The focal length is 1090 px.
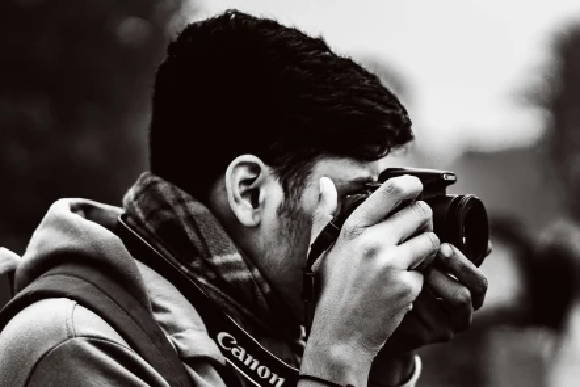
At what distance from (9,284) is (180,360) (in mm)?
415

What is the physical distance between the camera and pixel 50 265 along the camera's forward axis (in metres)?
1.55

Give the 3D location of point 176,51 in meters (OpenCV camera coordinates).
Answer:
(-0.18, -0.22, 1.70)

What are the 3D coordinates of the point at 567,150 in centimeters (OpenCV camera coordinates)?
(1435, -224, 5572)

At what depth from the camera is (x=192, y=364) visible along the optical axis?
1.51 meters

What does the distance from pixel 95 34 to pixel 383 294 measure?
2435 centimetres

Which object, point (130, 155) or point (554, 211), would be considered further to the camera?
point (554, 211)

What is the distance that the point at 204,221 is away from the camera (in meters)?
1.62

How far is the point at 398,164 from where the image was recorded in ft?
5.79

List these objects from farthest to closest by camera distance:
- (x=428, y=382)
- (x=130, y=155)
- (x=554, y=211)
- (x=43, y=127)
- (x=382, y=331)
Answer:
(x=554, y=211), (x=130, y=155), (x=43, y=127), (x=428, y=382), (x=382, y=331)

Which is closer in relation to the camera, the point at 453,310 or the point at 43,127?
the point at 453,310

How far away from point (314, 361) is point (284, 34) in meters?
0.52

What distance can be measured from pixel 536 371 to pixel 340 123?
28.3 feet

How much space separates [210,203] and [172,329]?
0.79 ft

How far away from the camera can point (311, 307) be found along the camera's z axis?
1.52 meters

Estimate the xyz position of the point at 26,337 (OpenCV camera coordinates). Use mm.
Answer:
(-322, 177, 1356)

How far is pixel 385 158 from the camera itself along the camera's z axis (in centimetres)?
169

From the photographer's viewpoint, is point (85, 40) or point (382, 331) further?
point (85, 40)

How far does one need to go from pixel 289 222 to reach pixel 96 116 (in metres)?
25.9

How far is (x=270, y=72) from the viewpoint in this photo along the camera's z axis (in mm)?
1633

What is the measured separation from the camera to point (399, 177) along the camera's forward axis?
1.54 meters

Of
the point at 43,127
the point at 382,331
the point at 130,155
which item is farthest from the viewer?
the point at 130,155

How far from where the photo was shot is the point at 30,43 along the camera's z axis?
2101 centimetres
